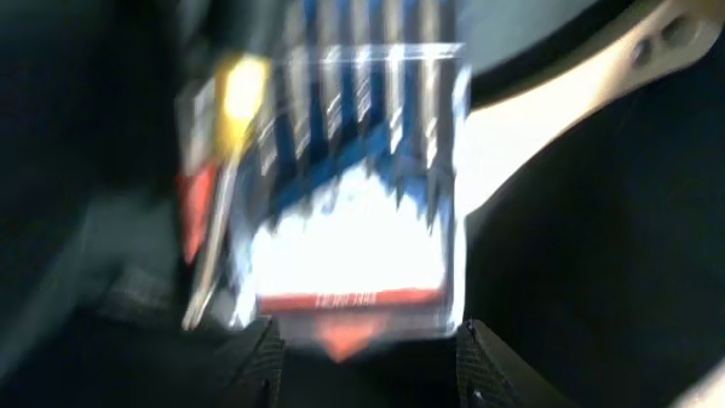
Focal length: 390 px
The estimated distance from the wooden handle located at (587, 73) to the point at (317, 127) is 0.090 m.
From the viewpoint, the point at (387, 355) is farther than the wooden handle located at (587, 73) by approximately 0.055 m.
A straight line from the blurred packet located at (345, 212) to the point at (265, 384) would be 0.059 m long.
